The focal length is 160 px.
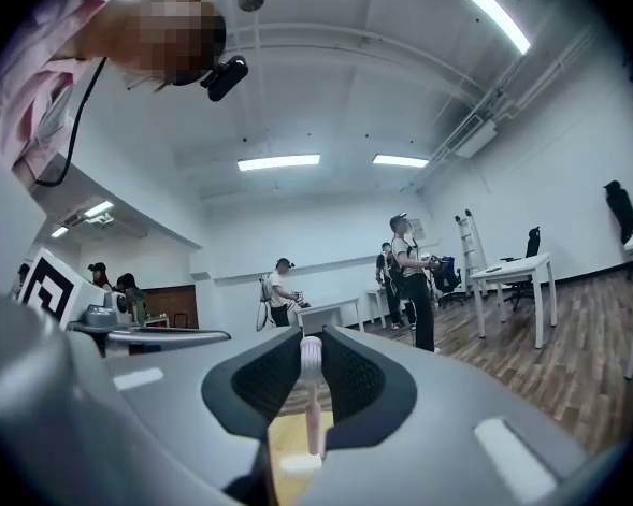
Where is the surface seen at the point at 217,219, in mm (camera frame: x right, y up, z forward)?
(-2154, 723, 3175)

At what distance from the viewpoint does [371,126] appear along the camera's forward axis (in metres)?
2.271

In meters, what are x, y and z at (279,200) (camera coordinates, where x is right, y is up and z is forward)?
(-0.807, 1.166, 3.438)

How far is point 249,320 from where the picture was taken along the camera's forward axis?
9.521ft

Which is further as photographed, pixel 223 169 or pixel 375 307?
pixel 375 307

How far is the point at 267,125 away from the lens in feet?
6.561

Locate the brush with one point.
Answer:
[311, 404]

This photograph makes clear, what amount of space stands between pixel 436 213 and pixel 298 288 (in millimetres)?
3922

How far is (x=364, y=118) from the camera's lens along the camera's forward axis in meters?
2.128

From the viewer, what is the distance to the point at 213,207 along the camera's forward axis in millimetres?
3208

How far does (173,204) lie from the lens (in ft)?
6.544

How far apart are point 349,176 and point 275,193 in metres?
1.720

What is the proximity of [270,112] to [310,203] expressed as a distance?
1.990 metres

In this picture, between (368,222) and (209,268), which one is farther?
(368,222)

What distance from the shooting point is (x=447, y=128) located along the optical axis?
2193mm

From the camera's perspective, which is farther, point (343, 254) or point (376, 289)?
point (343, 254)

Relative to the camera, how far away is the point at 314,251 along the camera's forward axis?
130.91 inches

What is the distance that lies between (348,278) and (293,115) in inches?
121.75
